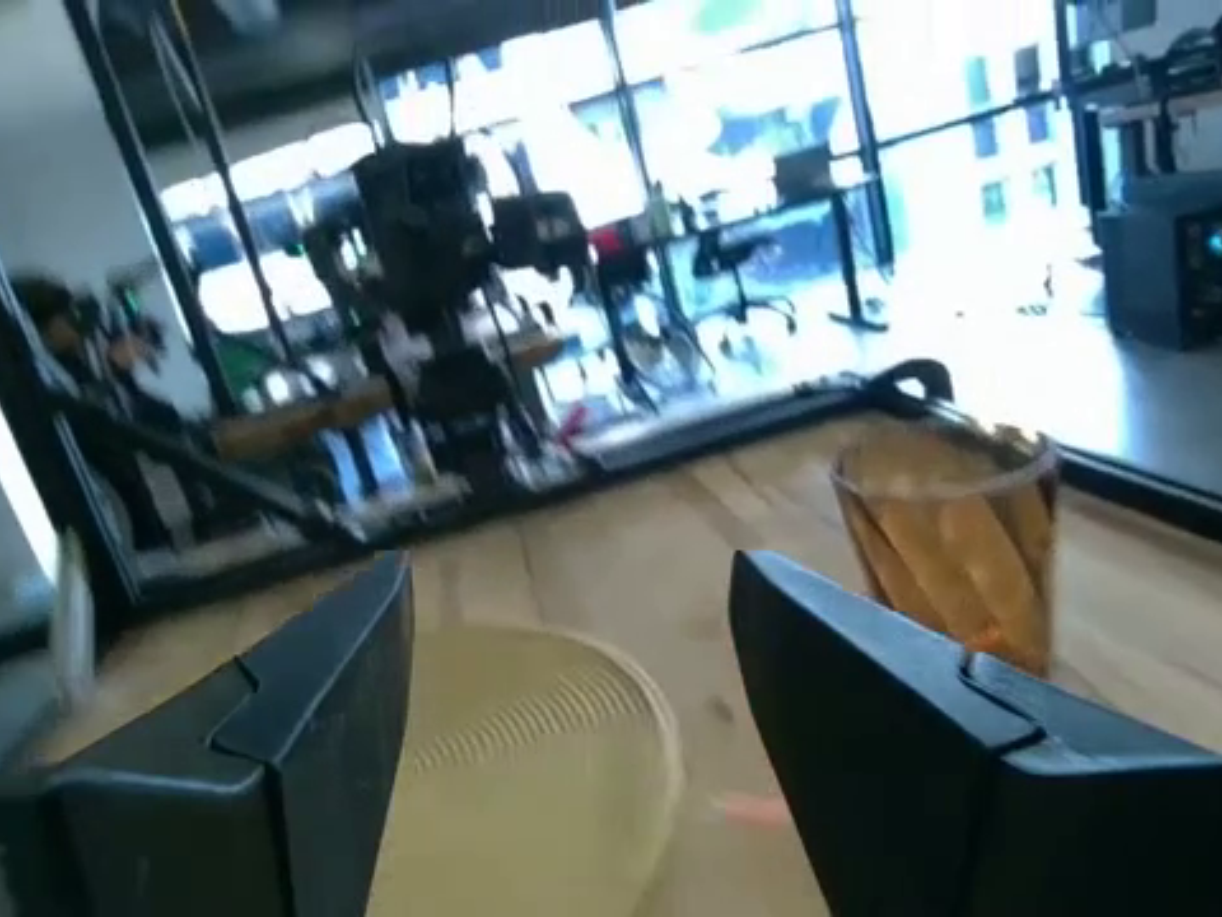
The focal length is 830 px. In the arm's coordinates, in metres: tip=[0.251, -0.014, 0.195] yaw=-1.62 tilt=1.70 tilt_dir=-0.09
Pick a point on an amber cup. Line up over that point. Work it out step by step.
Amber cup: at (950, 546)
Going straight down, the gripper lands: below the picture
Error right in the picture ≈ 0.133 m
Error up in the picture ≈ 0.210 m
Picture right, in the arm's axes = (cos(yaw), sin(yaw)) = (cos(-1.62), sin(-1.62)) = (-0.049, -0.999)
Picture up, in the arm's axes = (-sin(yaw), cos(yaw)) = (0.999, -0.049)
Move = error right × picture right + error up × picture up = 0.133 × (-0.049, -0.999) + 0.210 × (0.999, -0.049) = (0.203, -0.143) m
Target = tip + move = (0.251, -0.014) + (0.203, -0.143) = (0.454, -0.157) m
Distance to move = √(0.203² + (-0.143)²) = 0.248 m
Lined up to begin with (within 0.02 m)? 0.248 ≥ 0.02, so no
